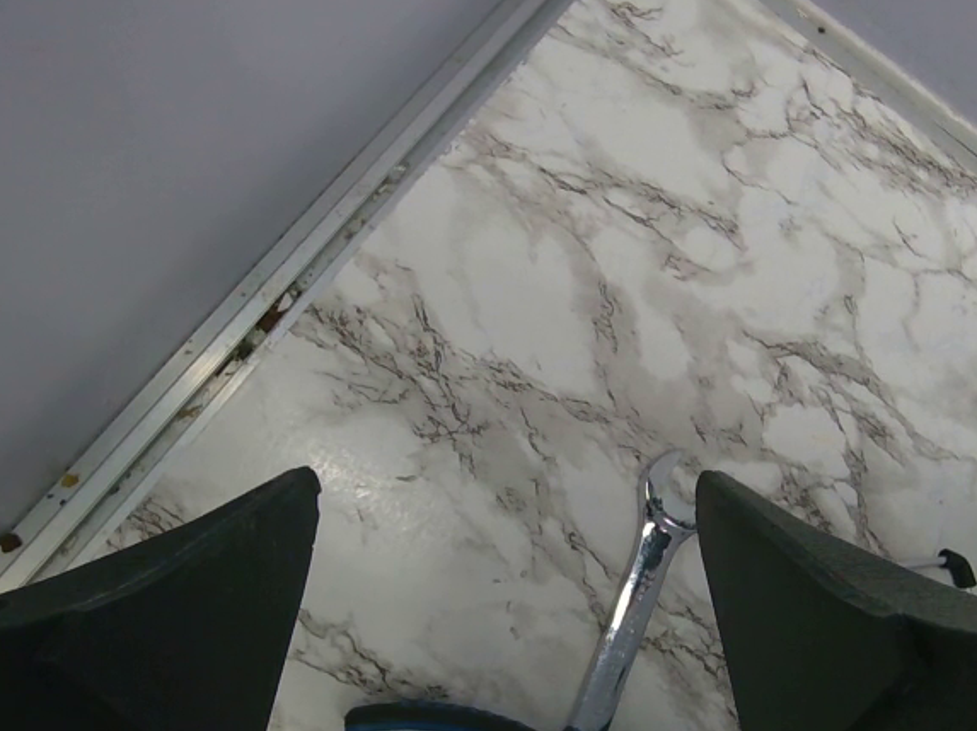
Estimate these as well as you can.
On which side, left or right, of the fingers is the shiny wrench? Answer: right
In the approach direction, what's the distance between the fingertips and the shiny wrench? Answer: 9.6 centimetres
